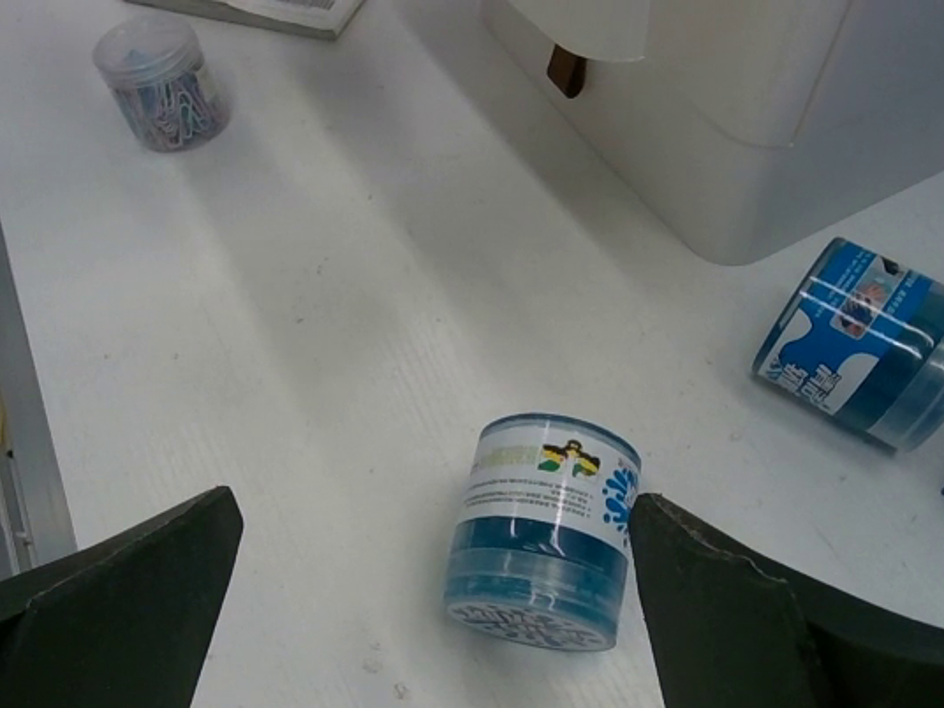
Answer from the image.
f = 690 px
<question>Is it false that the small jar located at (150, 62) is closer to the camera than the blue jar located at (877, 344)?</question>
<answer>Yes.</answer>
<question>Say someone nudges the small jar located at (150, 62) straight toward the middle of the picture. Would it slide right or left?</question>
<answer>Right.</answer>
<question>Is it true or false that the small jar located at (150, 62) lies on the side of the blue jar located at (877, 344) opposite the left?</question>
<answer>False.</answer>
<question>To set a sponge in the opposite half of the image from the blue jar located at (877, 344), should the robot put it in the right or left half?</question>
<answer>Left.</answer>
